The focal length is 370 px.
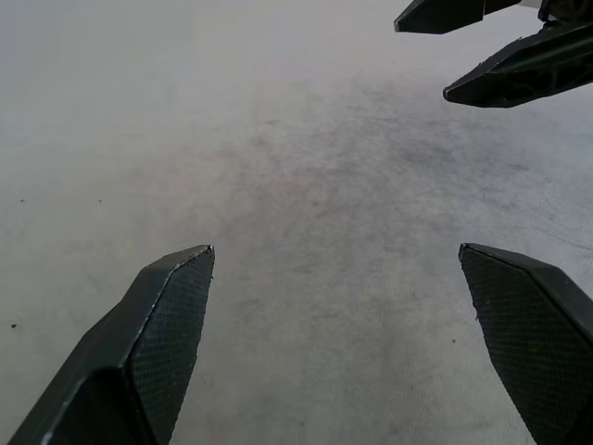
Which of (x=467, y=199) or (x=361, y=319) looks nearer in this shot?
(x=361, y=319)

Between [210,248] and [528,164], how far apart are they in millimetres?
193

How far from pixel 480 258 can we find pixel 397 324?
0.163 ft

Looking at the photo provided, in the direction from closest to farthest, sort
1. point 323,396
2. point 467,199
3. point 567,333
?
point 567,333
point 323,396
point 467,199

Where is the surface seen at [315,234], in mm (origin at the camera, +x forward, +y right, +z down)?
(165, 8, 5)

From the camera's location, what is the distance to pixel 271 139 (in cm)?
21.7

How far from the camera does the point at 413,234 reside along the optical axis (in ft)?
0.55

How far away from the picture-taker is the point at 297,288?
14.3 cm

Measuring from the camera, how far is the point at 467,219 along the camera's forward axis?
0.577ft

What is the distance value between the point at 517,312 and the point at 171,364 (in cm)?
7.2

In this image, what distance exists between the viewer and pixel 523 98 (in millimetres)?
143

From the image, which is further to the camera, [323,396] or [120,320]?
[323,396]

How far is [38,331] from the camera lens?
0.418 feet

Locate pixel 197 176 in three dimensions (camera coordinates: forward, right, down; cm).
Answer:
(19.0, -5.3, -2.5)

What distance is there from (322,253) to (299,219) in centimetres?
2.3

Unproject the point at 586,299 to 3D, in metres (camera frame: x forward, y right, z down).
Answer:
(0.067, 0.054, 0.014)

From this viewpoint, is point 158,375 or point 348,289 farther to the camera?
point 348,289

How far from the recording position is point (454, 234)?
168 millimetres

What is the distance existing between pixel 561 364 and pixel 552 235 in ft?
0.43

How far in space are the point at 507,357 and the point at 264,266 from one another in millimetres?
94

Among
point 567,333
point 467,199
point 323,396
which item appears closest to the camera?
point 567,333

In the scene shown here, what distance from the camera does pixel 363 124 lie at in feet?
0.77

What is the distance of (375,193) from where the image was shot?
188 millimetres
